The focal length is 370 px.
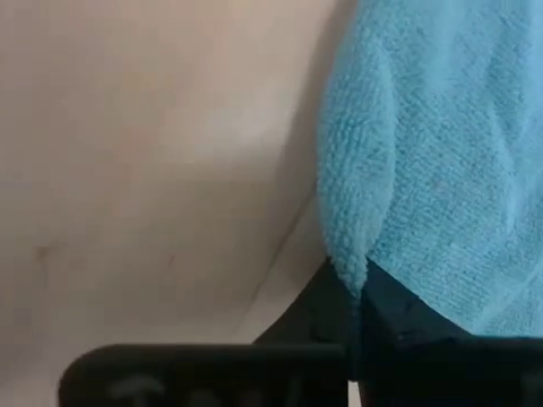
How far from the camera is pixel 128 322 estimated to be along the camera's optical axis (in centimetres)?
8.9

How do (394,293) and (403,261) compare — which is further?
(403,261)

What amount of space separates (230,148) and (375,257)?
5.4 cm

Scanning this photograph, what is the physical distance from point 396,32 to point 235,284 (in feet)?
0.27

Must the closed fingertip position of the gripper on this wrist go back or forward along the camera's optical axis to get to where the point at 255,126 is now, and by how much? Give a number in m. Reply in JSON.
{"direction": "back", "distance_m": 0.018}

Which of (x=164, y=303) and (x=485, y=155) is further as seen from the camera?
(x=485, y=155)

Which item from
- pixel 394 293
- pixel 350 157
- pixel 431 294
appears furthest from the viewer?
pixel 431 294

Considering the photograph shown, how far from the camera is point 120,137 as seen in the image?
0.08 meters

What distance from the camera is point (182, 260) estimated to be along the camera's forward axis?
90 mm

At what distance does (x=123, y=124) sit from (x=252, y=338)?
64mm

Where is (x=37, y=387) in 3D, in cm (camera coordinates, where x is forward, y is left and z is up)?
(8.5, 5.1, -4.0)

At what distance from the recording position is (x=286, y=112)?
0.302 ft

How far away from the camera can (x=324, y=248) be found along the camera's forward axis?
0.10 meters

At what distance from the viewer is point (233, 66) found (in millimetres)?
85

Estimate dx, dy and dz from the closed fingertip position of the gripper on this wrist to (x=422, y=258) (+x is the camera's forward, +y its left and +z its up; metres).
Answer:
(0.008, -0.029, 0.001)

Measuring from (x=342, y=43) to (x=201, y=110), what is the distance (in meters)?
0.04

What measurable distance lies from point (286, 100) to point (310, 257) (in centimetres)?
4.4

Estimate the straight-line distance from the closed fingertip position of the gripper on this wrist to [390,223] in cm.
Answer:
2.1

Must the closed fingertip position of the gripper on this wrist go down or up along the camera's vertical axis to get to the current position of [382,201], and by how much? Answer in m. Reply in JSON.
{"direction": "up", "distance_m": 0.020}

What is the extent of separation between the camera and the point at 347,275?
0.09m

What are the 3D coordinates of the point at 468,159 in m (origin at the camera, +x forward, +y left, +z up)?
(0.116, -0.065, 0.014)

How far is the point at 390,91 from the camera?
0.10 meters

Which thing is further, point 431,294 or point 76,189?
point 431,294

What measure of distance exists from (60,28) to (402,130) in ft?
0.28

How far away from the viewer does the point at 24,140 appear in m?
0.07

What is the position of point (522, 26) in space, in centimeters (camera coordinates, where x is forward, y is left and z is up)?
(11.4, -8.3, 5.9)

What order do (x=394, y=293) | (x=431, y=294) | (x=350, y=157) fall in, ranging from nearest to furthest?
(x=394, y=293)
(x=350, y=157)
(x=431, y=294)
